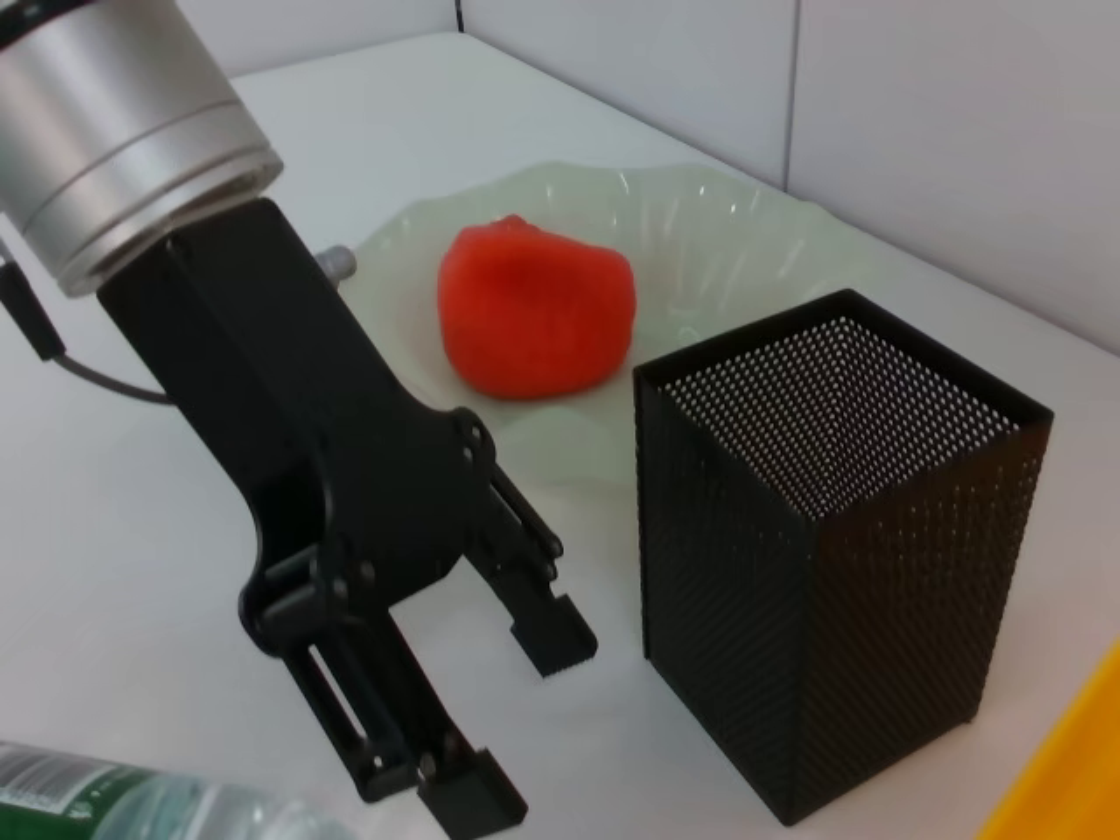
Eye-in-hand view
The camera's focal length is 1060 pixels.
Query: Tell me how wide the red-orange orange is.
(A) 0.082 meters (B) 0.053 meters (C) 0.034 meters (D) 0.127 meters
Result: A
Query: Who's farther from the camera here, the red-orange orange or the pale green fruit plate?
(A) the pale green fruit plate (B) the red-orange orange
Result: A
